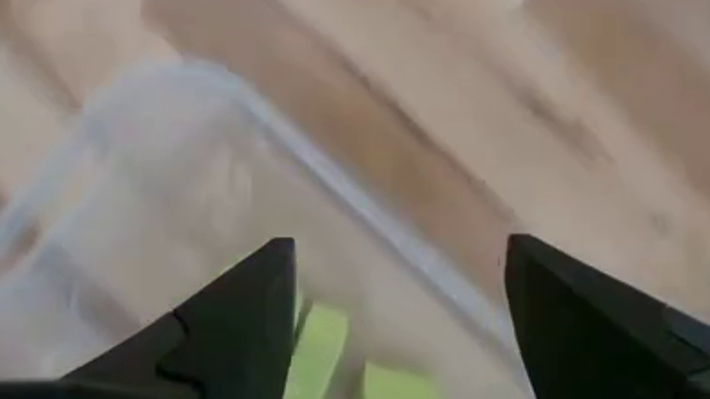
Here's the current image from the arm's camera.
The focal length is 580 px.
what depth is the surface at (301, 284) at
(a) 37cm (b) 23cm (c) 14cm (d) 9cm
b
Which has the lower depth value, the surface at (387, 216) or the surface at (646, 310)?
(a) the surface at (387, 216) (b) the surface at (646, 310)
b
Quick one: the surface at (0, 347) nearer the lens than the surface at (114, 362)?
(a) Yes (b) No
b
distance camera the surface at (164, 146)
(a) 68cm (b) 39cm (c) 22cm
c
